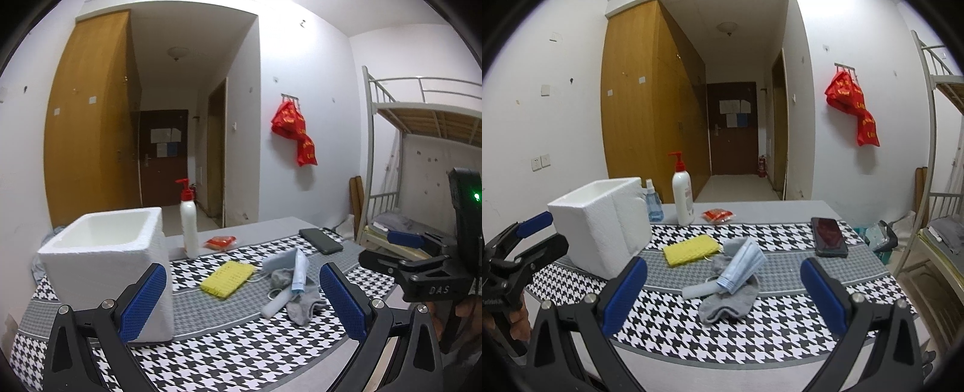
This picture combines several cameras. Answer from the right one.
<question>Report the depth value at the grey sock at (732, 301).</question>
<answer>25.2cm</answer>
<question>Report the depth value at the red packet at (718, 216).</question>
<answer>49.7cm</answer>
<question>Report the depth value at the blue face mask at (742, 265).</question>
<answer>26.7cm</answer>
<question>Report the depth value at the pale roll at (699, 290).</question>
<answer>27.3cm</answer>
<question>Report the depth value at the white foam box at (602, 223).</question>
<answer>27.4cm</answer>
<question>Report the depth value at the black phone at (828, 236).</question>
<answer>38.0cm</answer>
